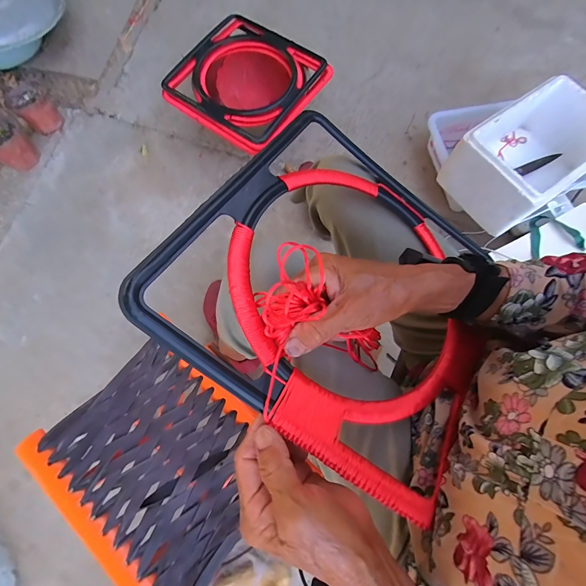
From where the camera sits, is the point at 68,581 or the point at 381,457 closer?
the point at 381,457

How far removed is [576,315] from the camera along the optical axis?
273 mm

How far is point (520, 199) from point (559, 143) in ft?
0.936

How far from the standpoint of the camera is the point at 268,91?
88.6 centimetres

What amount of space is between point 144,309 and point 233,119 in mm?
721

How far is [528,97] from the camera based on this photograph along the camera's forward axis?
27.01 inches

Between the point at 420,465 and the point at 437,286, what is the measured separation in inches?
6.91

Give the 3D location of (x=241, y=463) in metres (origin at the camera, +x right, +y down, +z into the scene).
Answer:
(-0.037, 0.124, 0.220)

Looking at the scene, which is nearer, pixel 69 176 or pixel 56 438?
pixel 56 438

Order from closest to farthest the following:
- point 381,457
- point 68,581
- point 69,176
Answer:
point 381,457 < point 68,581 < point 69,176

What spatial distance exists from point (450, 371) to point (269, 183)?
0.270m

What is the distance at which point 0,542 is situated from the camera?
2.007 ft

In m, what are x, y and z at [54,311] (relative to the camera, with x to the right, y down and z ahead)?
(-0.604, 0.046, 0.767)

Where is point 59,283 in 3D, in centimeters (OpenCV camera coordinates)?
(-60.5, -2.5, 78.4)

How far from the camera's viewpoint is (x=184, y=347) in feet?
0.735

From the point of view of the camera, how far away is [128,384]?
427 millimetres

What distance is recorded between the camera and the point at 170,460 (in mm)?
396

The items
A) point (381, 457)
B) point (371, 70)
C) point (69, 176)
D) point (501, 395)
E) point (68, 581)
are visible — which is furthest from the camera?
point (371, 70)

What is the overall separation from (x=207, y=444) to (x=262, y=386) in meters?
0.221

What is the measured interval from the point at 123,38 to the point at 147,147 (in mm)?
515

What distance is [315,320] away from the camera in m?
0.232

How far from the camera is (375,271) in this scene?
0.238m

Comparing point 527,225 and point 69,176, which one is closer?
point 527,225
